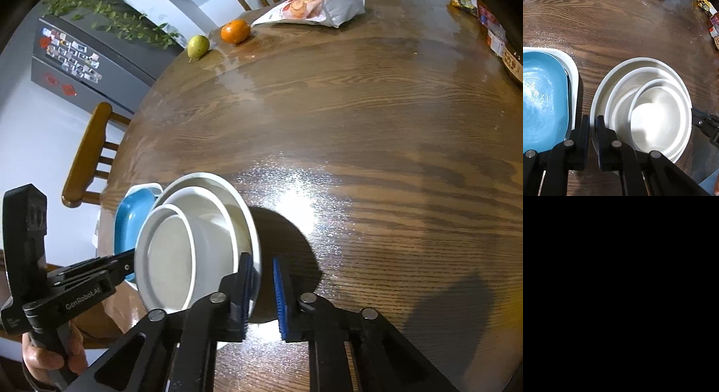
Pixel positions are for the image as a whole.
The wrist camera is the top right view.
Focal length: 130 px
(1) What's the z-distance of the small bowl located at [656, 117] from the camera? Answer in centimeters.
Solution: 14.1
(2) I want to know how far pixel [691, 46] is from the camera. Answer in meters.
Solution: 0.283
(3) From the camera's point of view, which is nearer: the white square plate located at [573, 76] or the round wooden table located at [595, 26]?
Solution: white square plate
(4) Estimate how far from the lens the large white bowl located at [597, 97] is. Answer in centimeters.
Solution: 11.2
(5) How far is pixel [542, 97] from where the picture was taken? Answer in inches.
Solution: 5.1
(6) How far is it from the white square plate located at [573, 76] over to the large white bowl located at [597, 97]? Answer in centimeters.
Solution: 4.7
